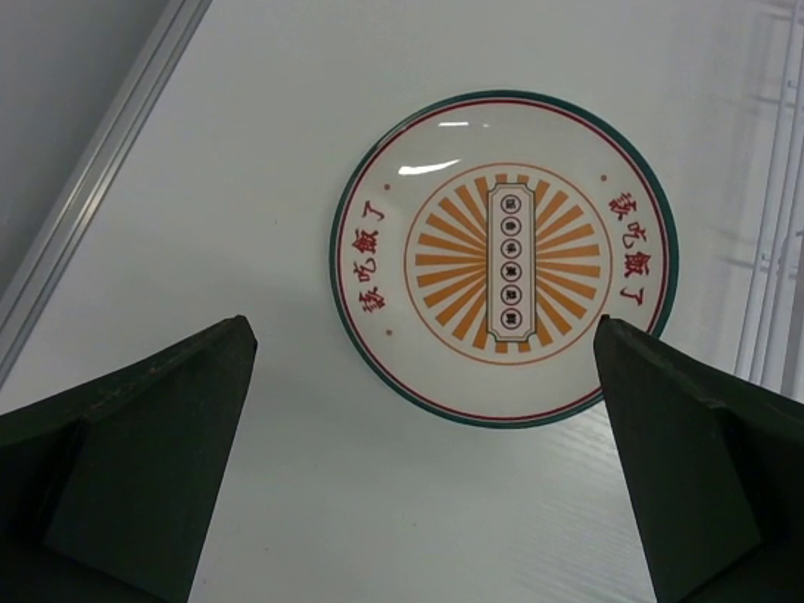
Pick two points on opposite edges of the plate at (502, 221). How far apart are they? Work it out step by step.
Physical size ≈ 20.1 cm
Opposite edges: (386, 382), (615, 130)
Size in the image = sqrt((615 - 386)^2 + (382 - 130)^2) = 341 px
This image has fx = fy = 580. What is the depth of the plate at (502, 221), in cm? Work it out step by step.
Depth = focal length * physical size / size in the image = 580 * 20.1 / 341 = 34.2 cm
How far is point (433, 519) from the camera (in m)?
0.323
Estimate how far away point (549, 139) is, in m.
0.359
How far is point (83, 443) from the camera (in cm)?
8.1
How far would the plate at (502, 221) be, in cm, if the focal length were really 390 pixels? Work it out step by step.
Depth = focal length * physical size / size in the image = 390 * 20.1 / 341 = 23.0 cm
